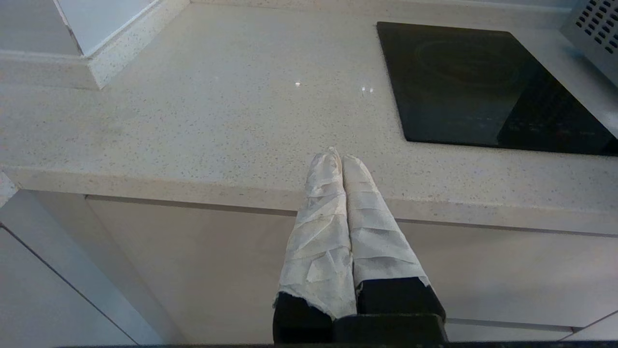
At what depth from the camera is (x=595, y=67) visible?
0.585 metres

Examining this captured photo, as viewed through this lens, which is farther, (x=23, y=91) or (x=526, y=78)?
(x=526, y=78)

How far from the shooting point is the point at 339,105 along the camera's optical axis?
0.468 m

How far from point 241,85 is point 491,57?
47.0cm

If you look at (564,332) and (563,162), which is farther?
(564,332)

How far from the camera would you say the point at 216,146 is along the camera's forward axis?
395 millimetres

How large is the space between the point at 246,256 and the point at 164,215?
133 millimetres

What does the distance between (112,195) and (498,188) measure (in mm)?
463

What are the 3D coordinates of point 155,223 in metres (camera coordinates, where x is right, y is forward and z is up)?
(-0.215, 0.436, -0.062)

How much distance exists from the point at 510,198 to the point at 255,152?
11.97 inches

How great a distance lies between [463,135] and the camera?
16.74 inches

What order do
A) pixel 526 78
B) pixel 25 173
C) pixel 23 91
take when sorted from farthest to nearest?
pixel 526 78 > pixel 23 91 > pixel 25 173

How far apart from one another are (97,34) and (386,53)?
1.577ft

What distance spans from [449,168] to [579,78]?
390 millimetres

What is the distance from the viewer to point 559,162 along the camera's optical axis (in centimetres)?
40.1

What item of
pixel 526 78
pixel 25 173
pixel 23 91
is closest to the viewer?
pixel 25 173

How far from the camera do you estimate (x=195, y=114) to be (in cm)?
43.9

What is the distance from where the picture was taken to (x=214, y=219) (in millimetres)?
412

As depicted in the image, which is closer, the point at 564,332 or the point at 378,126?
the point at 378,126

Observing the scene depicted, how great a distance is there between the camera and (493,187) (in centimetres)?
36.7

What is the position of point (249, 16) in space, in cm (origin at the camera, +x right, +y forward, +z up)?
(-13.1, 68.4, 35.5)

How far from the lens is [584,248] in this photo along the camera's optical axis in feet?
1.334

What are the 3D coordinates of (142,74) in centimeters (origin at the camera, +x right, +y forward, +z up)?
(-27.0, 50.4, 16.8)
